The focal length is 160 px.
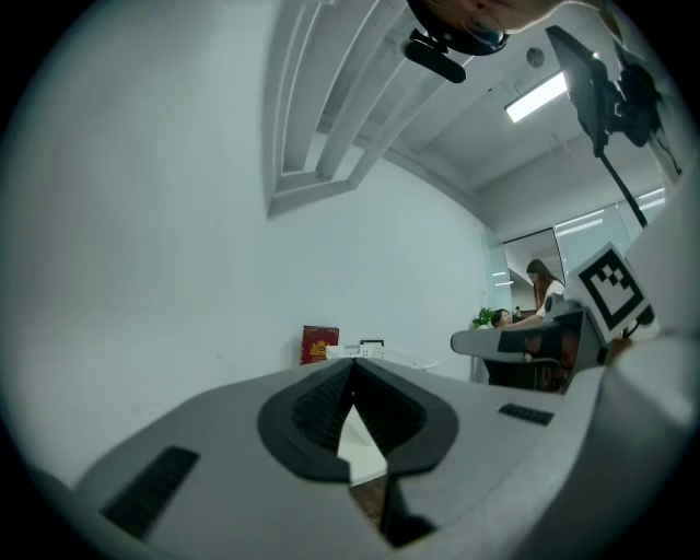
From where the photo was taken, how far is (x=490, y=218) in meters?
2.260

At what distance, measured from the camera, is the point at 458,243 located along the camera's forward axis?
1534mm

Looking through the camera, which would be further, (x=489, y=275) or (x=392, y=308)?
(x=489, y=275)

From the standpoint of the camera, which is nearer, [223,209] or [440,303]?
[223,209]

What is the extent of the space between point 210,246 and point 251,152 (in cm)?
29.7

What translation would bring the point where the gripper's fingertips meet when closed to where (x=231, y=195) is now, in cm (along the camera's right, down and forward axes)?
(-30.5, -26.1, 22.4)

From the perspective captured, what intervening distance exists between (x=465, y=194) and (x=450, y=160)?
585 mm

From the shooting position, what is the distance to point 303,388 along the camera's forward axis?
67 mm

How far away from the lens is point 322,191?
0.993m

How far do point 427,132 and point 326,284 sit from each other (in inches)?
84.53

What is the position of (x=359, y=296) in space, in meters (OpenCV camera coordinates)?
(0.054, 0.113, 0.990)

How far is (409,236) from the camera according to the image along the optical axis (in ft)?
4.056

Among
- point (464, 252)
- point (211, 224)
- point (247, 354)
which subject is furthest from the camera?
point (464, 252)

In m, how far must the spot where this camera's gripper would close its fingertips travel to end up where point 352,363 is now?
0.011

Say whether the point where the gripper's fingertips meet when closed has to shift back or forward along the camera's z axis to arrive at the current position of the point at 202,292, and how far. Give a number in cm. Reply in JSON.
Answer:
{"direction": "forward", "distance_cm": 17.0}

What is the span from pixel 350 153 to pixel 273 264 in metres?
1.064

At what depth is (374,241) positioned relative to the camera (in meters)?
1.095

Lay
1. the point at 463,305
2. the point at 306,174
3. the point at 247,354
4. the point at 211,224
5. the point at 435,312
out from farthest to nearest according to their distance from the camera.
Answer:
the point at 463,305 > the point at 435,312 > the point at 306,174 > the point at 247,354 > the point at 211,224

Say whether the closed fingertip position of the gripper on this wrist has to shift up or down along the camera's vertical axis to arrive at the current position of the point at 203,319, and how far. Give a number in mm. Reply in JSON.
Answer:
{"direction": "down", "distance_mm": 38}

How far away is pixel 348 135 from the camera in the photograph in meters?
0.703

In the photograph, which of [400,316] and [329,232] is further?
[400,316]

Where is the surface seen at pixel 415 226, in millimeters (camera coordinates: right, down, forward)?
(536, -427, 1283)

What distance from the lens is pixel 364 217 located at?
109.3 cm

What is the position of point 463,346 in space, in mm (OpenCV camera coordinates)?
(112, 67, 138)

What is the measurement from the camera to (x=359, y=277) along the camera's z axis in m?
1.008

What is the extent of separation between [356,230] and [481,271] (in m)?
1.689

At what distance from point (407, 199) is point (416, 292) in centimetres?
79.6
